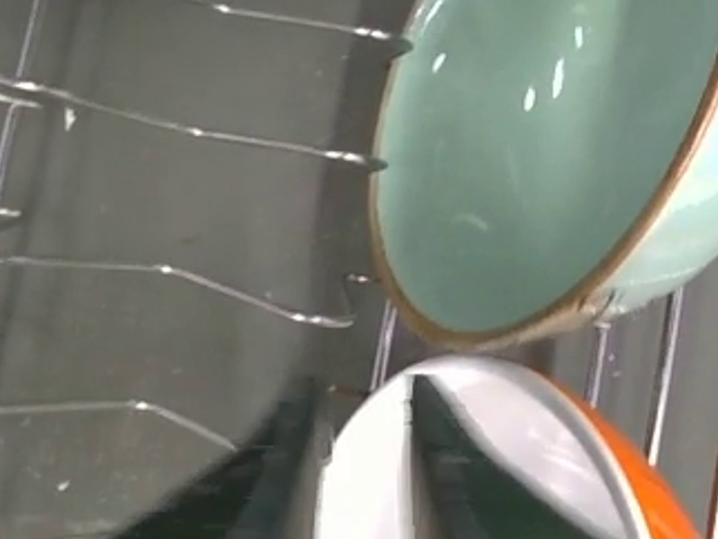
1. Distance between the surface at 5,417 and the surface at 326,381 please
Use a full sentence.
The distance from the surface at 5,417 to the surface at 326,381 is 0.092 metres.
2. Distance of the surface at 411,353 from the lens? Use a full sentence.
The surface at 411,353 lies at roughly 0.266 metres from the camera.
3. The surface at 411,353 to the surface at 92,453, how far? Use a full sentence.
The vector from the surface at 411,353 to the surface at 92,453 has a length of 0.097 metres.
4. Along the viewing direction, how far away is the surface at 326,381? Use a full sentence.
The depth of the surface at 326,381 is 0.262 metres.
